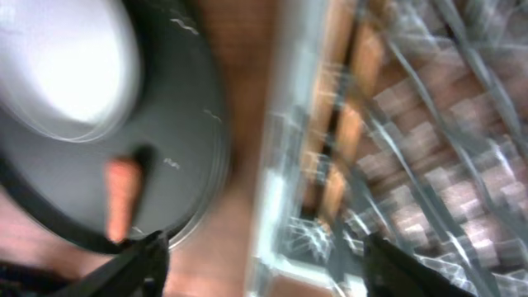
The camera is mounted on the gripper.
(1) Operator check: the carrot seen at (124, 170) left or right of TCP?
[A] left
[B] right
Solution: A
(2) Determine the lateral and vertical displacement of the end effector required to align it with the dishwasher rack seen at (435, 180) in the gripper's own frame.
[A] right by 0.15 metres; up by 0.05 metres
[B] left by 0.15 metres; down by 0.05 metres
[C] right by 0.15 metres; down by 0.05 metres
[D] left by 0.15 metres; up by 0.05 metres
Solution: C
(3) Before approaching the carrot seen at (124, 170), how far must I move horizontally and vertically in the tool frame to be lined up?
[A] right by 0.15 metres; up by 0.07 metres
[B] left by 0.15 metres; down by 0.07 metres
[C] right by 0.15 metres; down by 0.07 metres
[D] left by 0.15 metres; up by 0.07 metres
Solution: B
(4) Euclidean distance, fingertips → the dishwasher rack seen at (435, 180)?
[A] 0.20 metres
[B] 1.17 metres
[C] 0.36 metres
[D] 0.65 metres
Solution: A
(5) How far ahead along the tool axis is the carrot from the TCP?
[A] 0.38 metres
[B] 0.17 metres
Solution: B
